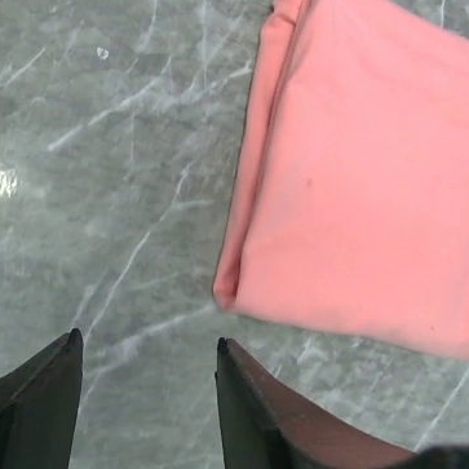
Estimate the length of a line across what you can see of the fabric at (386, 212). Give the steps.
Real span: about 21.4 cm
Endpoints: (362, 335), (424, 20)
Span in the image = sqrt((424 - 362)^2 + (335 - 20)^2) = 321 px
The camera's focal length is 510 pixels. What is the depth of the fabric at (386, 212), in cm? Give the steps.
Distance from the camera = focal length * real span / span in the image = 510 * 21.4 / 321 = 34.0 cm
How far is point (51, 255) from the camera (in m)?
0.305
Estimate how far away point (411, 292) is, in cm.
35.0
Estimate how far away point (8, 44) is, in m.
0.285
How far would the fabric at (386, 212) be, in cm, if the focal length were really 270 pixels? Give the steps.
Distance from the camera = focal length * real span / span in the image = 270 * 21.4 / 321 = 18.0 cm
